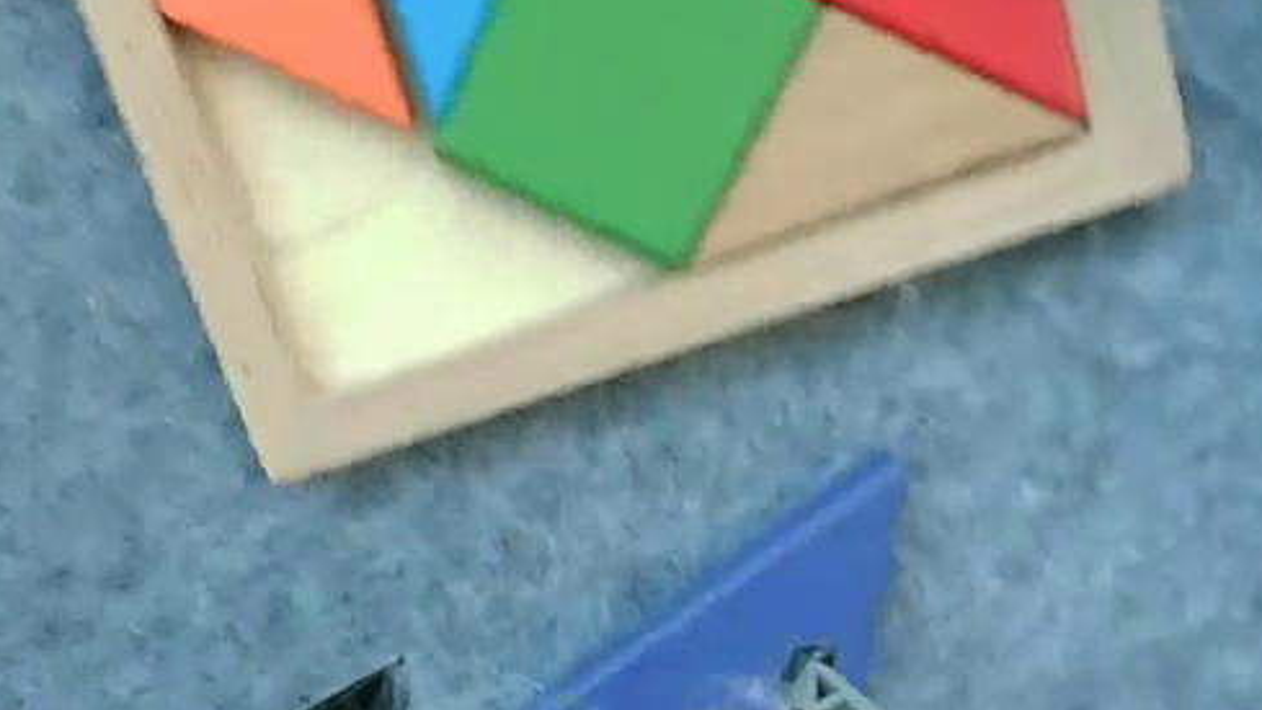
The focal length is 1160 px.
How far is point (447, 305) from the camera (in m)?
0.158
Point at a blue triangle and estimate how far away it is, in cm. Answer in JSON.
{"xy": [685, 688], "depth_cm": 16.1}
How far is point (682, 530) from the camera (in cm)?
16.5
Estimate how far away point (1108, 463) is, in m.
0.155
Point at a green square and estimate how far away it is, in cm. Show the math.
Position in the image: (633, 58)
Edges: (493, 11), (753, 137)
Size in pixels = √((753 - 493)² + (137 - 11)²) = 289 px
Real size ≈ 3.5 cm
Distance from the camera = focal length × real size / size in pixels = 1160 × 3.5 / 289 = 14.0 cm
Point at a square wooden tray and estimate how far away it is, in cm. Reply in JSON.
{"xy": [323, 411], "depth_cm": 16.3}
